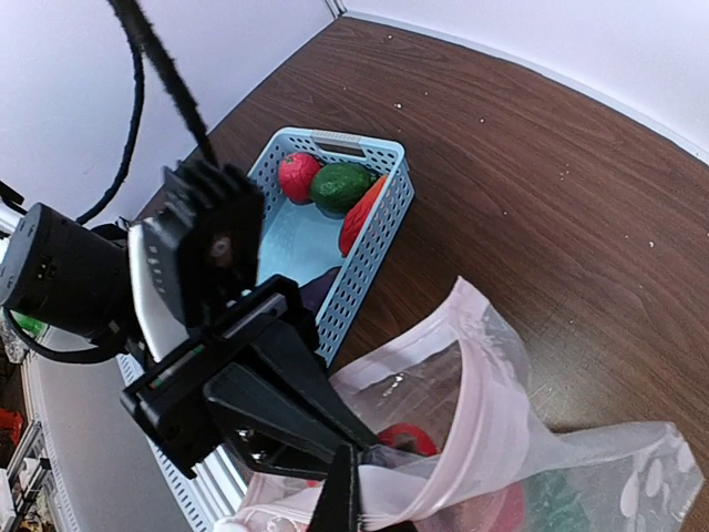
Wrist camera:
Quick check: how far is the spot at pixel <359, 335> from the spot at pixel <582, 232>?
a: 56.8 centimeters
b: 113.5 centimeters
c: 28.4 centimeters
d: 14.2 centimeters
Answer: c
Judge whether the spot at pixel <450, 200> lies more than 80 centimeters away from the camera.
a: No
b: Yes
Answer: a
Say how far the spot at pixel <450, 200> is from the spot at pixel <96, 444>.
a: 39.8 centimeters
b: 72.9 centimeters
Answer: b
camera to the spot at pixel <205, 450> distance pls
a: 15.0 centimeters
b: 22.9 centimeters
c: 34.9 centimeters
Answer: a
